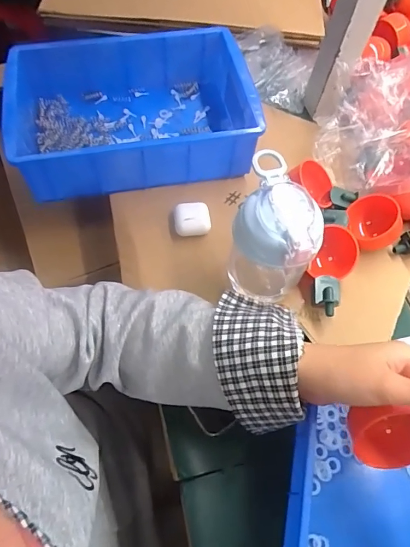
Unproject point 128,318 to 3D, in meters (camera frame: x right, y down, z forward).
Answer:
(-0.070, 0.041, 0.373)

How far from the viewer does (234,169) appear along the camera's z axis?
527mm

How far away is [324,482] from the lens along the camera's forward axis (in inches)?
14.90

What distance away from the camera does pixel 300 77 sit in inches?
24.83

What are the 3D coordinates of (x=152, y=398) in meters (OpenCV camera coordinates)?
(-0.051, 0.121, 0.398)

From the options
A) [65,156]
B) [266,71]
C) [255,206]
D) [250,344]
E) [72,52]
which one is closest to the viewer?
[250,344]

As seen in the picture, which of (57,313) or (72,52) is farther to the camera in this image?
(72,52)

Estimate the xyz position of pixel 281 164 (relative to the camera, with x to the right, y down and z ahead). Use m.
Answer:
(0.071, -0.102, 0.377)

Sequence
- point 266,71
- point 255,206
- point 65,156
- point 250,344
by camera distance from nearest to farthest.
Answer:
point 250,344
point 255,206
point 65,156
point 266,71

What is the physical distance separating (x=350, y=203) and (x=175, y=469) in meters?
0.360

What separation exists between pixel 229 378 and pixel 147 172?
285 mm

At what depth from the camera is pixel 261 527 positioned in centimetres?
37.0

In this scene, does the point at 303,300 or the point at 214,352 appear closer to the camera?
the point at 214,352

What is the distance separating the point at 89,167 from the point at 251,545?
41.8 cm

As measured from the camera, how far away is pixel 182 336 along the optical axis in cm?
35.5

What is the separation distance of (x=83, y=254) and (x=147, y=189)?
0.280 m

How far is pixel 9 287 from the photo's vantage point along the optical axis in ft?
1.054

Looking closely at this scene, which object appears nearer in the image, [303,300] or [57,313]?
[57,313]

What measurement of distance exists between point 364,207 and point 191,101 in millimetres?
301

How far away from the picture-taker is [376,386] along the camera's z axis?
28.7 centimetres

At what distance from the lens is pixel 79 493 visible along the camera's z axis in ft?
1.025

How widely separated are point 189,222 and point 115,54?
0.281 metres

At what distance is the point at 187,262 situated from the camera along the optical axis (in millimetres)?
493
